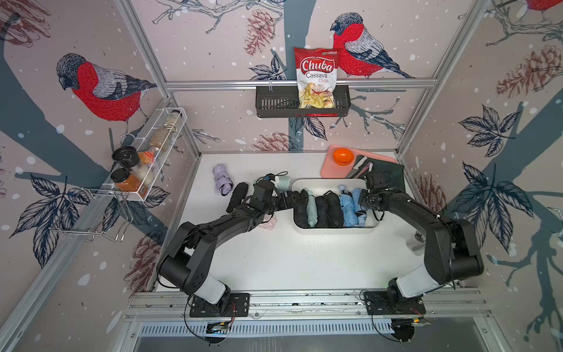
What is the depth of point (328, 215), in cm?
91.8
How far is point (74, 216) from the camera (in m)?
0.57
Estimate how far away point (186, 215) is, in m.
0.99
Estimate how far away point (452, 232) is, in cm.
49.6
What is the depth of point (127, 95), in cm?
76.5
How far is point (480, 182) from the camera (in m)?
0.76
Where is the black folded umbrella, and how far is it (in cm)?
(324, 213), 92.4 cm
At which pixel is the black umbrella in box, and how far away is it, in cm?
(300, 209), 92.6 cm
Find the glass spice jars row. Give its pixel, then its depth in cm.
(159, 139), 77.9 cm
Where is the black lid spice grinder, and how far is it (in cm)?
(127, 156), 62.8 cm
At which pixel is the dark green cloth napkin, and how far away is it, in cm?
(393, 173), 110.5 cm
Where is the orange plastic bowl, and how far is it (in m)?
(341, 157), 1.150 m
